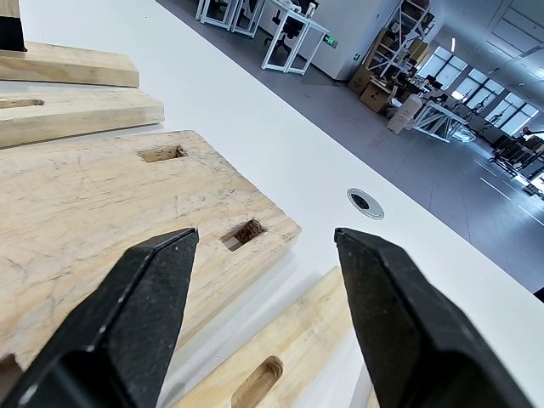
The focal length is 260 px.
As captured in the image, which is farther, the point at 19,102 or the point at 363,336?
the point at 19,102

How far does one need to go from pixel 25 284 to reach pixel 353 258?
13.0 cm

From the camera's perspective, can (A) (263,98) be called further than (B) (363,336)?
Yes

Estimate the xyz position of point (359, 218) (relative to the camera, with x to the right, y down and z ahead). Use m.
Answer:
(0.109, -0.003, 0.313)

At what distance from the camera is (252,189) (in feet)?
0.686

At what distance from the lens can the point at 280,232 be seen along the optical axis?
19.0 cm

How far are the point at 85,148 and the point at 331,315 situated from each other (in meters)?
0.191

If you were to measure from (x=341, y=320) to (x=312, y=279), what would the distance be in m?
0.048

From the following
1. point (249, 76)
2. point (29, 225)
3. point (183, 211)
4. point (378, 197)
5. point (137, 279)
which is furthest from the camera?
point (249, 76)

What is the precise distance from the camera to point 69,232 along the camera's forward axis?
12.6 centimetres

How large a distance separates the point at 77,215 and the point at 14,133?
94 millimetres

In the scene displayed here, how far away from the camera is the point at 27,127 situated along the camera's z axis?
0.172 meters

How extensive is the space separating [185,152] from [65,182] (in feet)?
0.280

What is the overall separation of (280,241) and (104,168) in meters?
0.124

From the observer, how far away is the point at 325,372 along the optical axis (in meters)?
0.159

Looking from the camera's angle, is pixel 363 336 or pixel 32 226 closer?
pixel 363 336

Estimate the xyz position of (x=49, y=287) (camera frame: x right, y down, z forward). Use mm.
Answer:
(-91, 28, 107)

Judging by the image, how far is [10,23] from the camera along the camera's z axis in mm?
192

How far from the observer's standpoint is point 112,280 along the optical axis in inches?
2.46

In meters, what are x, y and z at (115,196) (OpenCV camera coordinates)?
(-0.089, -0.014, 0.151)

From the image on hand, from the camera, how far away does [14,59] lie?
0.656 feet

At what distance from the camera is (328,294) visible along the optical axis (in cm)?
17.6

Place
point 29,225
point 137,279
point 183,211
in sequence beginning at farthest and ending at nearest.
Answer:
point 183,211, point 29,225, point 137,279
